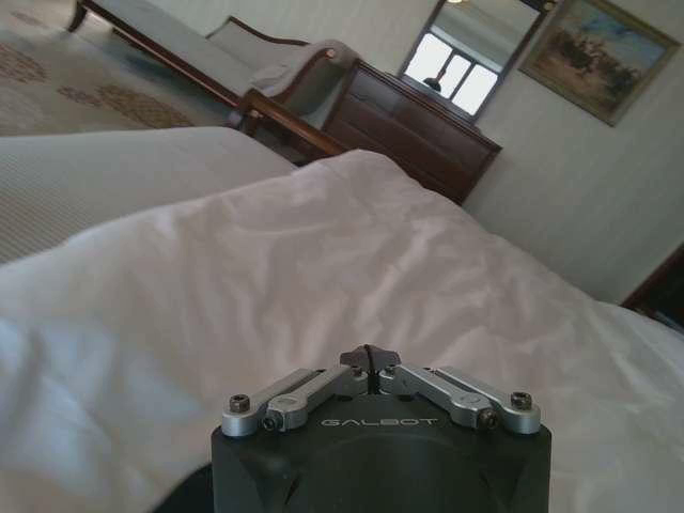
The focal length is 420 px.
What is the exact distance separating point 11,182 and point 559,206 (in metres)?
3.309

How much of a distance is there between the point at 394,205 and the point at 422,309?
1.687ft

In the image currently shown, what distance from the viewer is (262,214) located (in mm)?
572

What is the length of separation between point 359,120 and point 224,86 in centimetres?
90.8

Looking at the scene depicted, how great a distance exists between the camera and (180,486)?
0.258 meters

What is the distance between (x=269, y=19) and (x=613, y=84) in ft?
8.222

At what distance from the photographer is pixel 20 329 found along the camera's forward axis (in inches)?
9.48

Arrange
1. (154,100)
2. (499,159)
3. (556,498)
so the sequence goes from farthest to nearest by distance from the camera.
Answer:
(499,159) > (154,100) > (556,498)

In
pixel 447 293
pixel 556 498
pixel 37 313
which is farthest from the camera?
pixel 447 293

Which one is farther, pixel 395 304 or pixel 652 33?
pixel 652 33

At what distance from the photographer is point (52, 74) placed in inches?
84.72

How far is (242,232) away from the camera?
50.2 centimetres

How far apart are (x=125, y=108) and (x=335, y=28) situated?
1661 mm

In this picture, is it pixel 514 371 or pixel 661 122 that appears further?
pixel 661 122

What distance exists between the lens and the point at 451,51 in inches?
118.21

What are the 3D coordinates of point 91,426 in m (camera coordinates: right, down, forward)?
(-0.148, 0.096, 0.244)

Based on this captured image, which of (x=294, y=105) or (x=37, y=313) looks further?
(x=294, y=105)

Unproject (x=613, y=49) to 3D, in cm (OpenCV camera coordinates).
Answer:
(178.8, -141.1, 278.5)

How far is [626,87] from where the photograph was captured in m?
2.833

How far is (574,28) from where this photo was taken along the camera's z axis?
2796 mm

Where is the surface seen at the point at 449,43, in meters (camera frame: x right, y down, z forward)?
(0.745, -1.557, 2.987)

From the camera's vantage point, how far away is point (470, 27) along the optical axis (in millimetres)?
2923

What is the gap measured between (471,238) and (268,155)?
2.459ft
